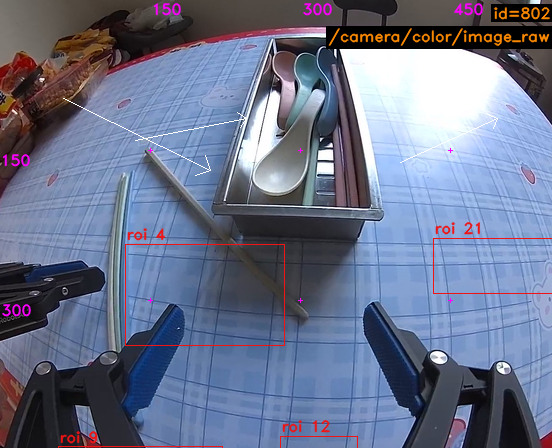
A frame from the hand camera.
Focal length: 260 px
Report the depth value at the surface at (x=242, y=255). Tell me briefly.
Somewhere near 16.8 cm.
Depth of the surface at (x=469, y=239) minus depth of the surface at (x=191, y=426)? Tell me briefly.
4.0 cm farther.
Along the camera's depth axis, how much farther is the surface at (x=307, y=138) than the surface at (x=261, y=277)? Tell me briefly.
4.2 cm farther.
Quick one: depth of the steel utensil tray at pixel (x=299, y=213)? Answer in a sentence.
I'd say 13.9 cm.
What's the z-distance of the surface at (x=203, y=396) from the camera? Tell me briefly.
Depth: 12.8 cm.
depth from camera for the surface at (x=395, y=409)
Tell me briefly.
About 11.1 cm.
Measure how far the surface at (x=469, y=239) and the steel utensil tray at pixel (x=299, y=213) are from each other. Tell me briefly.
Somewhere around 14.0 cm.
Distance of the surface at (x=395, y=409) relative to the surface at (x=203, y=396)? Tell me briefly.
Looks like 11.9 cm.
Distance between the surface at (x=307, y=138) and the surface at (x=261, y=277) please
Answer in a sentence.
The distance is about 11.8 cm.
